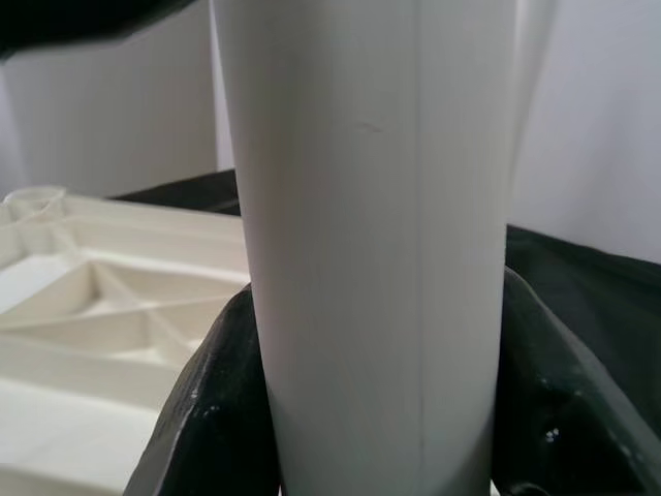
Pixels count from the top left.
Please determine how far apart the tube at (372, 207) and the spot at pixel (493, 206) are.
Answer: ~0.018 m.
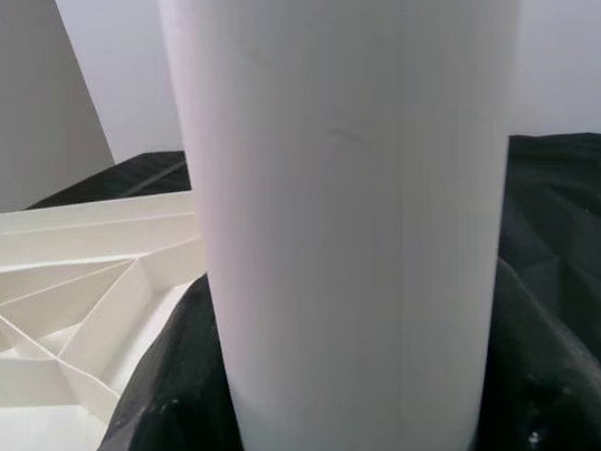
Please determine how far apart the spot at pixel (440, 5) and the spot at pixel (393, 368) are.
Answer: ~0.043 m.
